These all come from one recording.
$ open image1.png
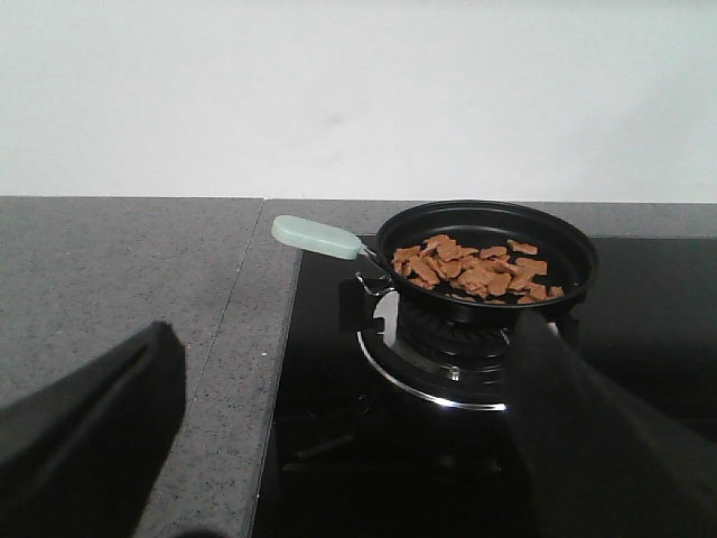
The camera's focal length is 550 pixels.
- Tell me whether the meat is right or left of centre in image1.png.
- Right.
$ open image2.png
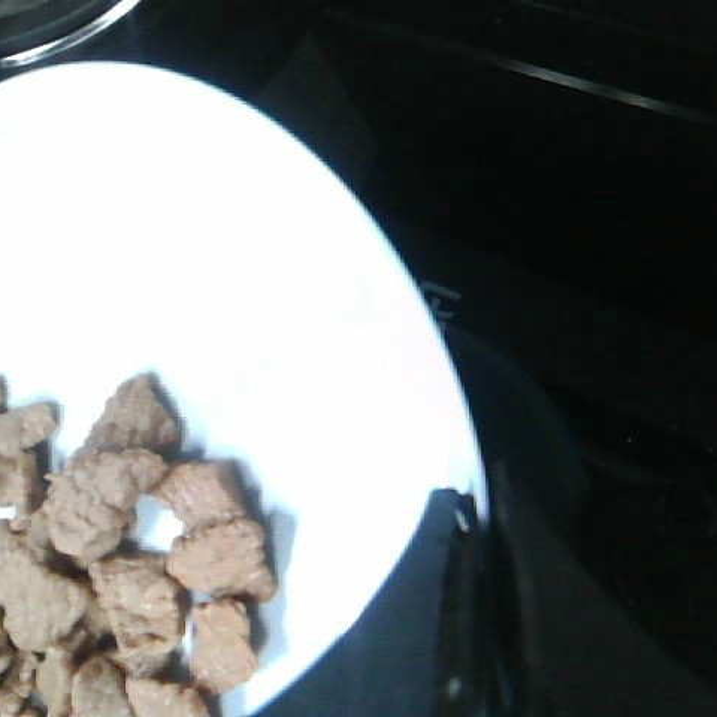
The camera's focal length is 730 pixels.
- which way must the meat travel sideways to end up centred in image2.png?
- Right.
